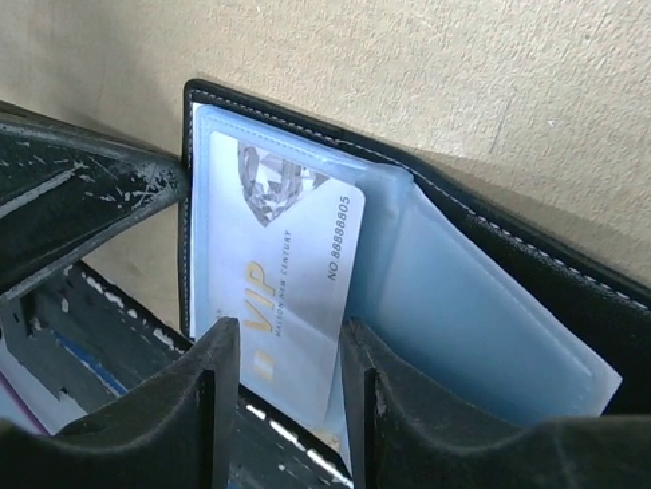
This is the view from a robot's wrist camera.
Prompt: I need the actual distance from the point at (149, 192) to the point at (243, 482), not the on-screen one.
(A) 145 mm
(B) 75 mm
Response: A

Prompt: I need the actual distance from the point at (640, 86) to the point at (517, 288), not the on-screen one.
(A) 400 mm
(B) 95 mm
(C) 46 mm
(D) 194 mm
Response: C

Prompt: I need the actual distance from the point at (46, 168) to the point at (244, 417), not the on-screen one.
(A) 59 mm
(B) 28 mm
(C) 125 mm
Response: C

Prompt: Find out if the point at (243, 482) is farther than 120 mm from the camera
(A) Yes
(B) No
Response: A

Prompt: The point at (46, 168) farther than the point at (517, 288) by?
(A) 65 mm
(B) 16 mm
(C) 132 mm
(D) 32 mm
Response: D

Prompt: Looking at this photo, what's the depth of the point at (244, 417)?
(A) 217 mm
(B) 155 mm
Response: A

